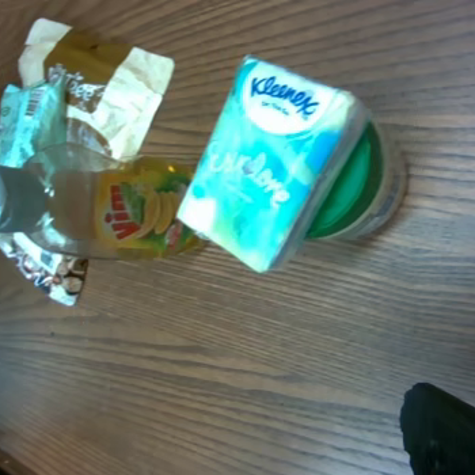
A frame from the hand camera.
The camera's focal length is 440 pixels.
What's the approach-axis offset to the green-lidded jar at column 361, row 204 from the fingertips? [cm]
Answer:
10.5 cm.
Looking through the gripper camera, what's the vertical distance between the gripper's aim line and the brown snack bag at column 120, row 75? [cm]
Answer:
Up by 4.7 cm.
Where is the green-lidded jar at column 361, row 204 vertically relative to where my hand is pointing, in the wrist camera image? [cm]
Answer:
Up by 0.8 cm.
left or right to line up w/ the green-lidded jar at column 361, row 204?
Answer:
Right.
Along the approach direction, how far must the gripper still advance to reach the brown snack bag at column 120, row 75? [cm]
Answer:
29.7 cm.
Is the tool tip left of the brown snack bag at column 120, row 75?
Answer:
Nope.
